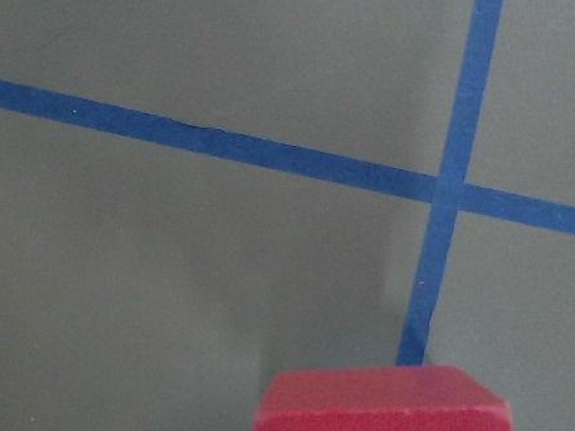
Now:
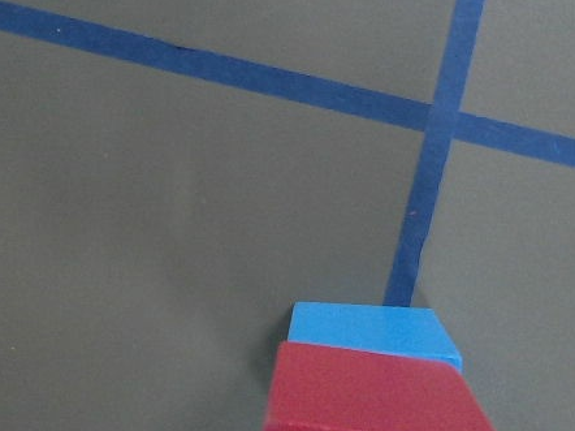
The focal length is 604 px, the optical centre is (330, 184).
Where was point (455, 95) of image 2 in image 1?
[461, 168]
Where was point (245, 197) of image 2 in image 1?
[256, 269]
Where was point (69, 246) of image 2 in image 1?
[86, 320]
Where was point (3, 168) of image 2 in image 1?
[21, 245]
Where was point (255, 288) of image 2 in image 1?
[267, 358]
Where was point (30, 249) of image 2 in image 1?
[48, 323]
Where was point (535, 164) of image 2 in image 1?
[540, 233]
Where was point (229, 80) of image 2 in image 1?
[240, 156]
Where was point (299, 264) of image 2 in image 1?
[310, 335]
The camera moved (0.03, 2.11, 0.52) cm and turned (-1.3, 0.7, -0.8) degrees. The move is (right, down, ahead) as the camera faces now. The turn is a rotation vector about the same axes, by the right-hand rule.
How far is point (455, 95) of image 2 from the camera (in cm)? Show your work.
In image 1: (461, 168)
Lens distortion: small
Without the rotation = (461, 168) rotated by (1.3, -0.7, 0.8) degrees = (454, 156)
Shift in y = 156 - 95 = 61 px
Pixels from centre = 156 - 184 = -28 px
Depth = (focal length × move down - pixels from centre × move ahead) / shift = (604 × 2.11 - (-28) × 0.52) / 61 = (1274.44 - (-14.56)) / 61 = 1289 / 61 = 21.1 cm
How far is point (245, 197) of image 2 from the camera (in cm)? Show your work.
In image 1: (256, 269)
Lens distortion: small
Without the rotation = (256, 269) rotated by (1.3, -0.7, 0.8) degrees = (248, 254)
Shift in y = 254 - 197 = 57 px
Pixels from centre = 254 - 184 = 70 px
Depth = (focal length × move down - pixels from centre × move ahead) / shift = (604 × 2.11 - 70 × 0.52) / 57 = (1274.44 - 36.4) / 57 = 1238.04 / 57 = 21.7 cm
